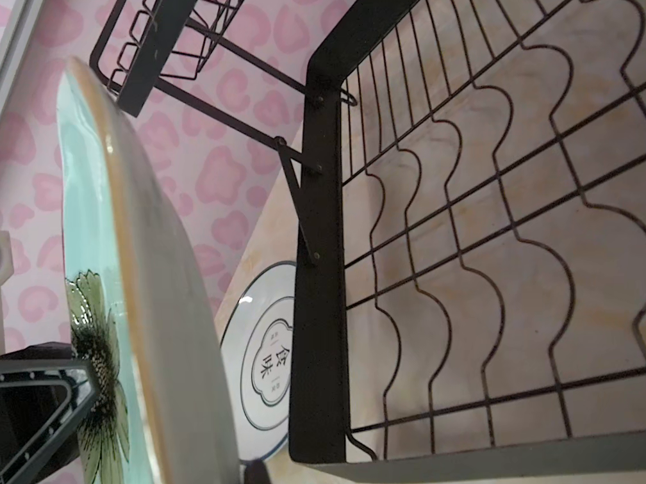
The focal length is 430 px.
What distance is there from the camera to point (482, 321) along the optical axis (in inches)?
11.05

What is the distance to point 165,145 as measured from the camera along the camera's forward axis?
624 mm

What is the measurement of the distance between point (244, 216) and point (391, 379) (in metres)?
0.456

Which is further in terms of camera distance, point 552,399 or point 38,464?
point 552,399

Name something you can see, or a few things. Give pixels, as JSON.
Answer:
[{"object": "dark ring", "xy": [259, 365]}]

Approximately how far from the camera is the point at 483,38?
1.212 feet

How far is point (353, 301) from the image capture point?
0.366 meters

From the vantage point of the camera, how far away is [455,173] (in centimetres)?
33.6

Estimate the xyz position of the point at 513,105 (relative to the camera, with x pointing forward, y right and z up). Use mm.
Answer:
(321, 116, 83)

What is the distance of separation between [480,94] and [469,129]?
2.6 centimetres

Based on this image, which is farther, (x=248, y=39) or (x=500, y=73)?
(x=248, y=39)

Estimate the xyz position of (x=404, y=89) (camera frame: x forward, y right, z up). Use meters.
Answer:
(0.423, 0.067, 0.129)

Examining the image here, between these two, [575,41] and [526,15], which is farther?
[526,15]

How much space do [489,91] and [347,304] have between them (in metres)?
0.176

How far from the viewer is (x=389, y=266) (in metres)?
0.353

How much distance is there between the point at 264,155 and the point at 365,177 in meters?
0.326

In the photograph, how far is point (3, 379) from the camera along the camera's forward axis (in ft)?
0.557

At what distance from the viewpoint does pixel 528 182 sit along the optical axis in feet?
0.956
